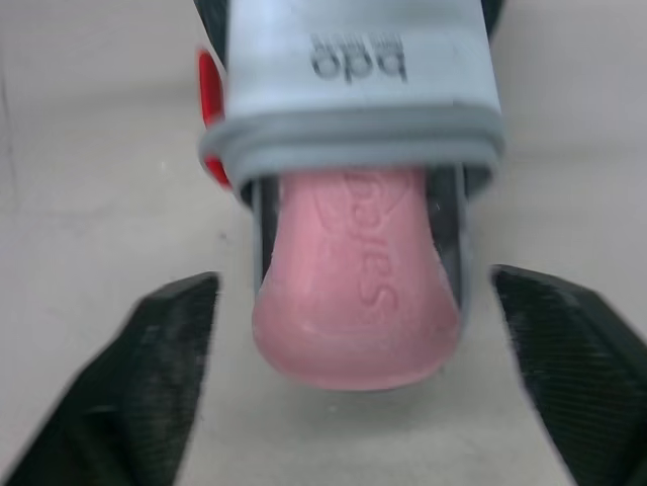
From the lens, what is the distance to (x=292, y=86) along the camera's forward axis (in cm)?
9.0

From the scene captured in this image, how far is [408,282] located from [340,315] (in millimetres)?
16

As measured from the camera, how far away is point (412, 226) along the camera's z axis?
0.288 ft

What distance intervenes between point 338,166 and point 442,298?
0.122ft

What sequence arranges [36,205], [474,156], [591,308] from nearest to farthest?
[591,308] < [474,156] < [36,205]

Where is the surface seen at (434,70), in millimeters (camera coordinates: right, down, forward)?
(25, -40, 91)

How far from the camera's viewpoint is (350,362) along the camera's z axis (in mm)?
84

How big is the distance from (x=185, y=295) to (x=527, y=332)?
7.3 cm

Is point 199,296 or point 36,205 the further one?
point 36,205

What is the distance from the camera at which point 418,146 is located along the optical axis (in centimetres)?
8.8

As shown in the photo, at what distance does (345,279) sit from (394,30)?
0.06 m

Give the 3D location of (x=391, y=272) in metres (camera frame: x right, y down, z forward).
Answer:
(0.014, 0.006, 0.085)

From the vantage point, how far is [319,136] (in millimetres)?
88

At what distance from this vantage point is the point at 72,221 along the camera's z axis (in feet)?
0.48

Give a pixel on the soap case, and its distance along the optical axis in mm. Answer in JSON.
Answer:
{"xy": [354, 72], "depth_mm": 91}

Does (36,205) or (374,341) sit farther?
(36,205)

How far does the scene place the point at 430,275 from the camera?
0.09 metres

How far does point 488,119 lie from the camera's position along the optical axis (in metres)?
0.09

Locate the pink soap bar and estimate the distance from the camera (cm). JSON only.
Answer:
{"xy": [356, 290], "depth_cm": 8.4}
